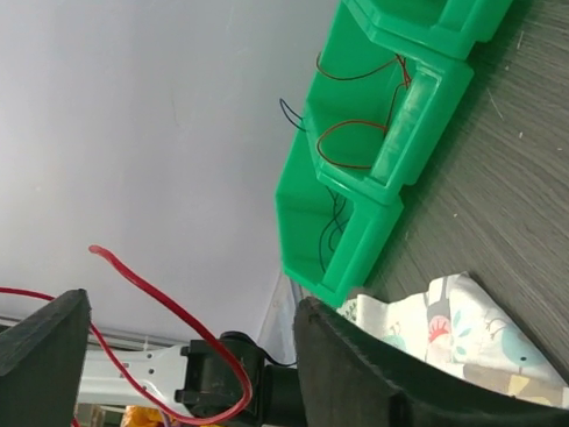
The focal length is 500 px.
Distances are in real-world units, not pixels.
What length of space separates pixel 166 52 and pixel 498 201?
0.467 meters

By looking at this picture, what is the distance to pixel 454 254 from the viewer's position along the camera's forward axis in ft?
1.237

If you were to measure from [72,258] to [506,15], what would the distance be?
2.208 ft

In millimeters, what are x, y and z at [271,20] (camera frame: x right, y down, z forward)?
(-19, -241, 650)

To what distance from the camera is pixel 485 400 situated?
7.4 centimetres

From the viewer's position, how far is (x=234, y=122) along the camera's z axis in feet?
2.320

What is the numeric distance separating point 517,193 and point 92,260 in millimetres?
653

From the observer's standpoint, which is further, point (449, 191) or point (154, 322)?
point (154, 322)

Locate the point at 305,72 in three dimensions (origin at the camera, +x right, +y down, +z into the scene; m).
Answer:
(0.024, -0.184, 0.686)

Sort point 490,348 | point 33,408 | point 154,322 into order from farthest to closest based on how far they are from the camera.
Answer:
point 154,322
point 490,348
point 33,408

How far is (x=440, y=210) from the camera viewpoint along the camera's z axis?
40.8 cm

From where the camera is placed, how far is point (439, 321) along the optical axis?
1.182 feet

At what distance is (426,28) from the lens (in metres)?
0.372

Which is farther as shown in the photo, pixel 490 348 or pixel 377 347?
pixel 490 348

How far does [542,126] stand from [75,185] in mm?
612

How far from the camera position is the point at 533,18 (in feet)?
1.158

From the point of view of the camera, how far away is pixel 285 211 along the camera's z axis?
0.588 meters

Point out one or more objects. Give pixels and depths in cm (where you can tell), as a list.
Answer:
- red strand (161,298)
- green bin (400,111): 40.4 cm
